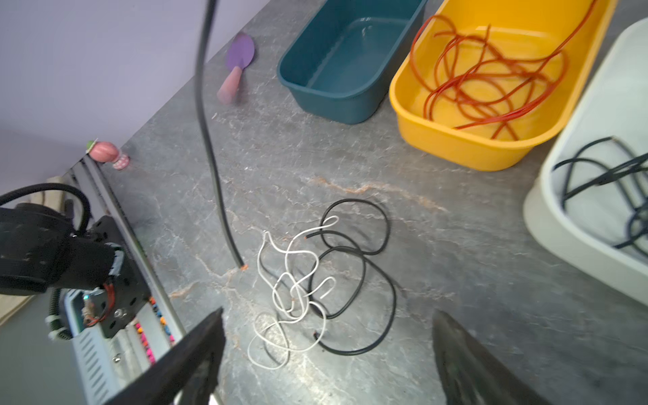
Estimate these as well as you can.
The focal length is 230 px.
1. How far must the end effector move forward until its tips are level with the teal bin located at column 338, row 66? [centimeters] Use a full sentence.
The gripper's remaining advance to be level with the teal bin located at column 338, row 66 is 38.8 cm.
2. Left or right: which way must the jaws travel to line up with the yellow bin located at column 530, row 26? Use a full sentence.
To line up with the yellow bin located at column 530, row 26, the gripper must shift right.
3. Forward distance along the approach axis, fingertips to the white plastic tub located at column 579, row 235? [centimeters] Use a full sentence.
Depth-wise, along the approach, the white plastic tub located at column 579, row 235 lies in front of the fingers by 6.7 cm.
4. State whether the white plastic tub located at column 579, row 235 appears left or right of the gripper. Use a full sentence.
The lateral correction needed for the white plastic tub located at column 579, row 235 is to the right.
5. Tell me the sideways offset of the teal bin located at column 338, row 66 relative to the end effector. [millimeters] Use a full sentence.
The TCP must translate sideways to align with the teal bin located at column 338, row 66, by 24 mm right.
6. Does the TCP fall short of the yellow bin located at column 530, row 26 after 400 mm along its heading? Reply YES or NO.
NO
